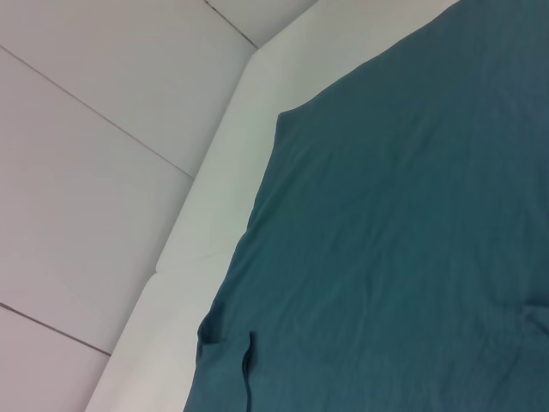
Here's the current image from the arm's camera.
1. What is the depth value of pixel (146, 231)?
100.2 centimetres
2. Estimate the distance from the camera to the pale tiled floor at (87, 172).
95.3 centimetres
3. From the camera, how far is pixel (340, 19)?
90.9 centimetres
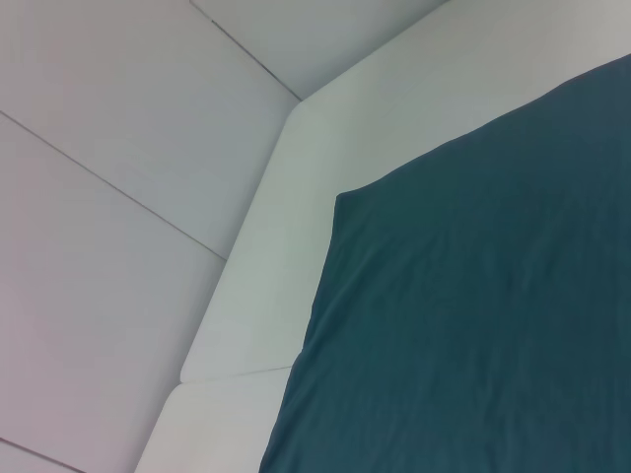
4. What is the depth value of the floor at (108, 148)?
91.9 centimetres
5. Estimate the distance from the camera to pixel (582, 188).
49.6 centimetres
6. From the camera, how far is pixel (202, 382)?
82.4 centimetres
